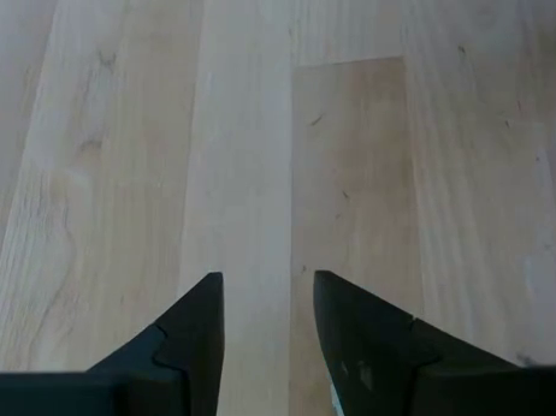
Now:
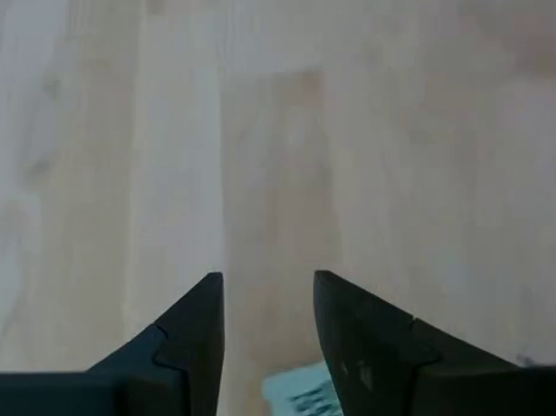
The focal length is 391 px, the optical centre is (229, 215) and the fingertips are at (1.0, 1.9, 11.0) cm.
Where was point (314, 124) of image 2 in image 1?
[396, 115]
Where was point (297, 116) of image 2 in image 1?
[378, 105]
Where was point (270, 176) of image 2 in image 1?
[344, 168]
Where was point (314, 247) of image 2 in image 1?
[387, 244]
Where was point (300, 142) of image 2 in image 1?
[379, 133]
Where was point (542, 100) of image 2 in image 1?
out of view
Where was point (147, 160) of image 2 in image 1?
[208, 146]
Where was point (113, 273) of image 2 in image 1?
[167, 261]
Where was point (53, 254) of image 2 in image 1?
[102, 238]
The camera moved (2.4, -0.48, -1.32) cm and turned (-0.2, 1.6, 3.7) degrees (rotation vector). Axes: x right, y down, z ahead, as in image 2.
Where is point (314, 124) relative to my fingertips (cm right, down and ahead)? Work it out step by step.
Match in image 1: (396, 115)
Lens distortion: small
Corrected for the turn = (396, 115) rotated by (0.2, -1.6, -3.7) degrees = (377, 105)
Disparity in x = 377 − 314 = 63 px
Pixels from centre = 377 − 229 = 148 px
Depth = (focal length × move right − pixels from centre × move ahead) / disparity = (391 × 2.4 − 148 × (-1.32)) / 63 = (938.4 − (-195.36)) / 63 = 1133.76 / 63 = 18.0 cm
Right of the camera = (x − centre x) × depth / focal length = (314 − 229) × 18.0 / 391 = 3.9 cm
Down from the camera = (y − centre y) × depth / focal length = (124 − 215) × 18.0 / 391 = -4.2 cm
From the fingertips = (right, down, depth) − fingertips = (3.9, -4.2, 18.0) − (1.0, 1.9, 11.0) = (2.9, -6.1, 7.0) cm
Between the fingers? no
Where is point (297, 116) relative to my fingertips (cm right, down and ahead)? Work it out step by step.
Match in image 1: (378, 105)
Lens distortion: small
Corrected for the turn = (378, 105) rotated by (0.2, -1.6, -3.7) degrees = (358, 96)
Disparity in x = 358 − 297 = 61 px
Pixels from centre = 358 − 229 = 129 px
Depth = (focal length × move right − pixels from centre × move ahead) / disparity = (391 × 2.4 − 129 × (-1.32)) / 61 = (938.4 − (-170.28)) / 61 = 1108.68 / 61 = 18.2 cm
Right of the camera = (x − centre x) × depth / focal length = (297 − 229) × 18.2 / 391 = 3.2 cm
Down from the camera = (y − centre y) × depth / focal length = (116 − 215) × 18.2 / 391 = -4.6 cm
From the fingertips = (right, down, depth) − fingertips = (3.2, -4.6, 18.2) − (1.0, 1.9, 11.0) = (2.2, -6.5, 7.2) cm
Between the fingers? no
